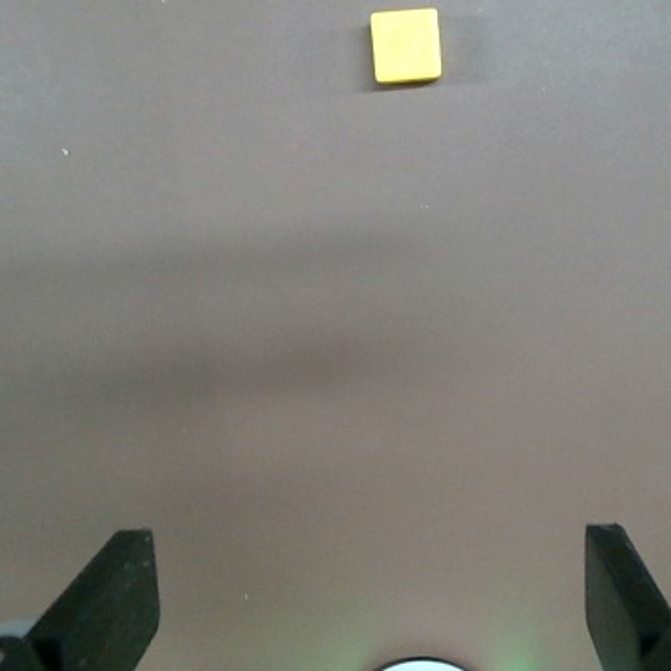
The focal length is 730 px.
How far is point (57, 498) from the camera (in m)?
0.673
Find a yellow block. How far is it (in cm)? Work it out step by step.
Pixel: (404, 34)
Opposite edges: (403, 9), (409, 81)
Size in pixels = sqrt((409 - 403)^2 + (81 - 9)^2) = 72 px
Physical size: about 5.2 cm
Distance = focal length * physical size / size in pixels = 730 * 5.2 / 72 = 52.7 cm
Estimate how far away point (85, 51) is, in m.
0.594
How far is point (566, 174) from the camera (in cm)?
60.2
